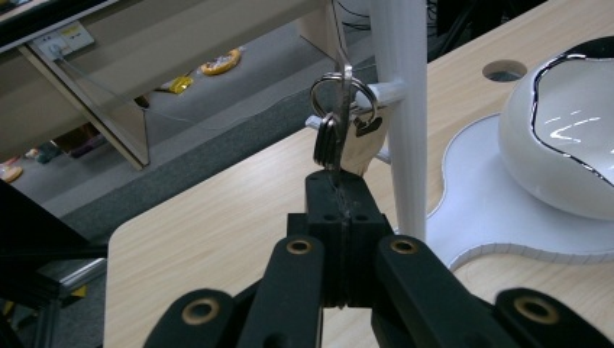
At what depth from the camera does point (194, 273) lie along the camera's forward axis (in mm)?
335

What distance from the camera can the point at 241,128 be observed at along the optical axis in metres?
1.669

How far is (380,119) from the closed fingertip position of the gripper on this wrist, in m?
0.036

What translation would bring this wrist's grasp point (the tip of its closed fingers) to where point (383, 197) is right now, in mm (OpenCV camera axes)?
(70, 17, 217)

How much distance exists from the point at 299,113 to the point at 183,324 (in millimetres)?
1602

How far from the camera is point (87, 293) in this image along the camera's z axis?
1.213 m

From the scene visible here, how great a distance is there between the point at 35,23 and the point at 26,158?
71.11 inches

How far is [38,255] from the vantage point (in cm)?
110.8

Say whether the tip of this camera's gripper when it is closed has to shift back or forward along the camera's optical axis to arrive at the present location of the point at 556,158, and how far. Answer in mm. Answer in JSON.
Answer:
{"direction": "forward", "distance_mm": 92}

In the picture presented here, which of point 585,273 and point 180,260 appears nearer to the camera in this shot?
point 585,273

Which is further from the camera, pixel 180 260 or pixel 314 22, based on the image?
pixel 314 22

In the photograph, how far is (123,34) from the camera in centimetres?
128.6

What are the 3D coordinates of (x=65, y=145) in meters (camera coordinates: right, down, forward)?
(-1.525, -0.181, 1.971)

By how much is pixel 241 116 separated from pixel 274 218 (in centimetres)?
147.3

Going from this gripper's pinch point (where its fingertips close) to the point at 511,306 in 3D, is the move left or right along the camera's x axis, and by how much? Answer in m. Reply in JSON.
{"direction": "right", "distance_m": 0.027}

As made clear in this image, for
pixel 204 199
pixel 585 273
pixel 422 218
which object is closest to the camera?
pixel 422 218

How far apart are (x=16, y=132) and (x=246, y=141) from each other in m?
0.994

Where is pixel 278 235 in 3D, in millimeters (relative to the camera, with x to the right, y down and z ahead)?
(-30, 65, 336)

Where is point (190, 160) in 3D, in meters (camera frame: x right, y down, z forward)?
(-0.597, -0.072, 1.608)

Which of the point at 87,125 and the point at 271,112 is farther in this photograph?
the point at 87,125

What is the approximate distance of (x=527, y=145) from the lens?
0.222 m

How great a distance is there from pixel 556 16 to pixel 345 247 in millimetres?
567

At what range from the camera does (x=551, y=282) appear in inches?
9.40

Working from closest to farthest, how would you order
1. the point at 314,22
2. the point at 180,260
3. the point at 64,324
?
the point at 180,260, the point at 64,324, the point at 314,22

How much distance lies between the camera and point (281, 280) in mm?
61

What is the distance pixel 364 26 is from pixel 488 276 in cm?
191.9

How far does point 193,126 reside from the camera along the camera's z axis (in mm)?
1809
